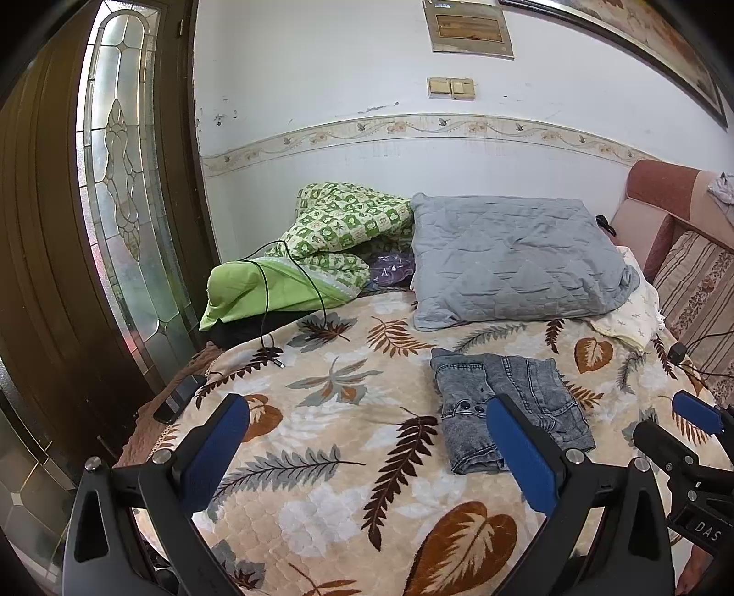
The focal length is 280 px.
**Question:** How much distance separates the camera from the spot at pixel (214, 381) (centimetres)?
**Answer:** 51.6 centimetres

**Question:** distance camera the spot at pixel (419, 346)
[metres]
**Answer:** 0.604 metres

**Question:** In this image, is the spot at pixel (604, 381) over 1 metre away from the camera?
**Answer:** no

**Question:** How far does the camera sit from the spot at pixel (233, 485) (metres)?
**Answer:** 0.317 metres

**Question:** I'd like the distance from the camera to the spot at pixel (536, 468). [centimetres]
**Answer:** 6.8 centimetres

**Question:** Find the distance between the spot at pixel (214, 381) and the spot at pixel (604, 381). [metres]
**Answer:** 0.814 metres

